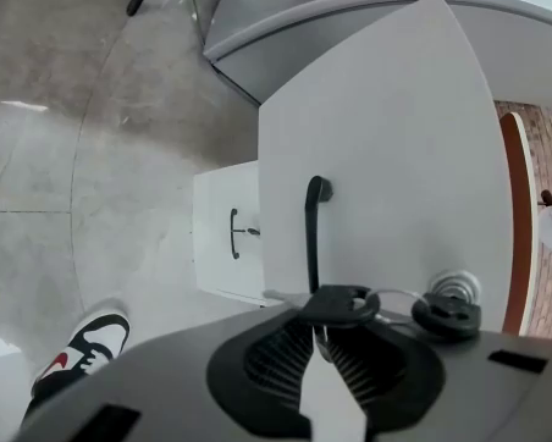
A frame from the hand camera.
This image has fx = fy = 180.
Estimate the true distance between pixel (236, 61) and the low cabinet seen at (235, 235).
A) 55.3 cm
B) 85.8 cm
A
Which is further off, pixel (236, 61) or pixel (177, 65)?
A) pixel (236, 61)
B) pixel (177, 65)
A
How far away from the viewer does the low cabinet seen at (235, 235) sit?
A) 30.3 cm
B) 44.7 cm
B
